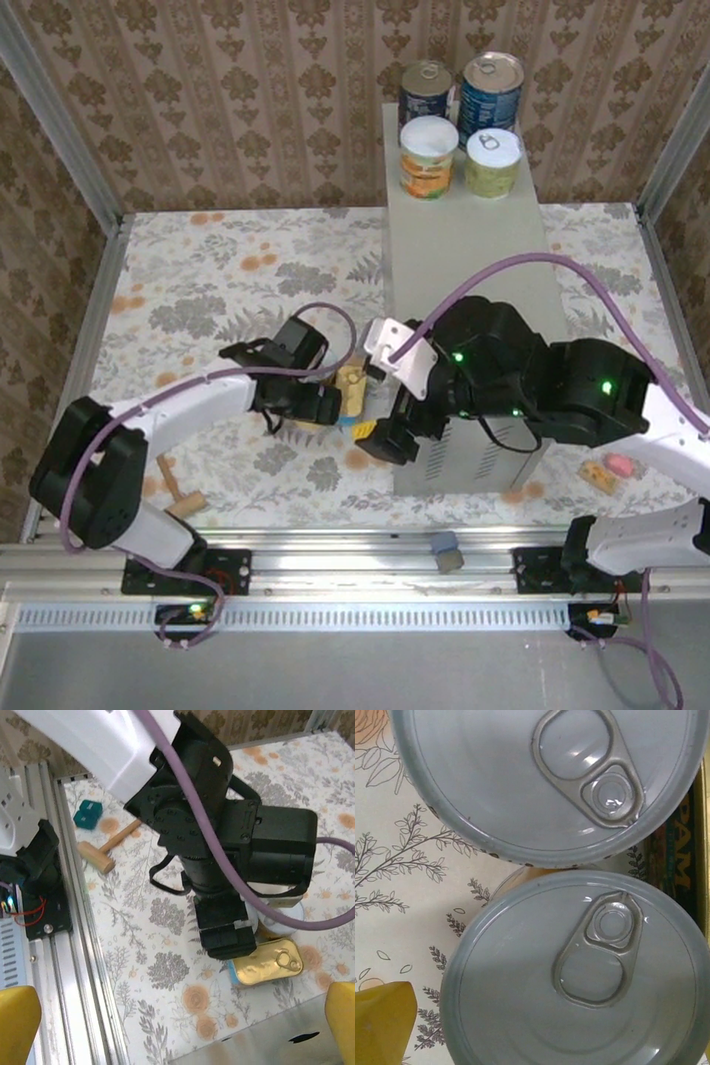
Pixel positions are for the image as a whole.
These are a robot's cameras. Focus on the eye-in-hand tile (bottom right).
### Which way, and how far, should the hand shift sideways to be centered on the upright short can near <581, 969> in cm? Number only. Use signs: + is left.
-0.8

### Should the gripper go up or down in the onboard camera view so it's aimed squarely at the upright short can near <581, 969>?
up

